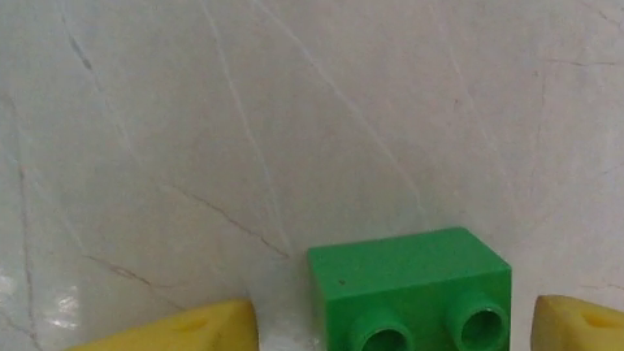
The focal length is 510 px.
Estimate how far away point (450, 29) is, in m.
0.094
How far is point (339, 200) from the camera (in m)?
0.093
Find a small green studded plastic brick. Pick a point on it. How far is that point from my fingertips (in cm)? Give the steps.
Where the fingertips would meet: at (393, 324), depth ≈ 9.3 cm
Small green studded plastic brick: at (412, 308), depth ≈ 8.0 cm
Ahead = object depth - fingertip depth = 8.0 - 9.3 = -1.3 cm
Right of the fingertips ≈ 0.3 cm
Down from the fingertips ≈ -0.7 cm
Straight-line distance = √(ahead² + right² + down²) = √((-1.3)² + 0.3² + (-0.7)²) = 1.5 cm
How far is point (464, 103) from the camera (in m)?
0.097
